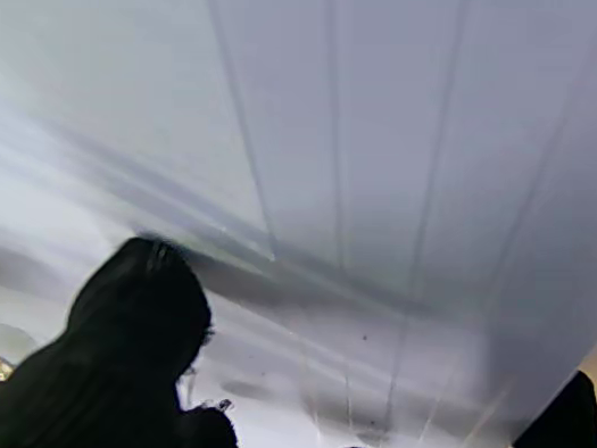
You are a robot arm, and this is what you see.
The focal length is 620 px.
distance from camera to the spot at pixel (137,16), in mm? roughly 74 mm
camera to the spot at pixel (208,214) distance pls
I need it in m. roughly 0.100 m
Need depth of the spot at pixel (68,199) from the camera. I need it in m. roughly 0.111 m
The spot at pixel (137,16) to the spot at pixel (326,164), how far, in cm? roughly 2.8 cm
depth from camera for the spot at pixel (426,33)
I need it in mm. roughly 63 mm
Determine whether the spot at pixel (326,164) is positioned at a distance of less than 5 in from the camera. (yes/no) yes
